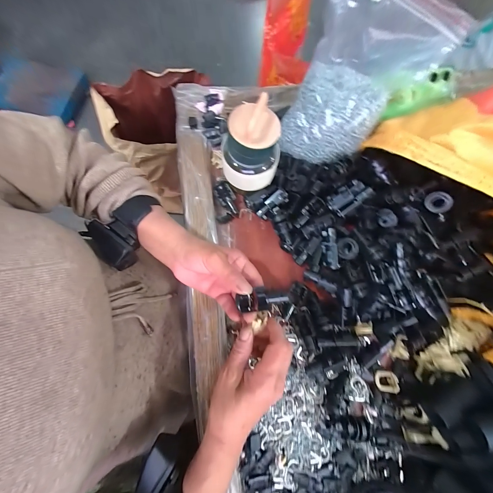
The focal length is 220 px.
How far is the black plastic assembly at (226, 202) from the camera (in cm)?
34.2
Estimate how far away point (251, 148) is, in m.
0.257
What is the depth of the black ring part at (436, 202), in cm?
29.7
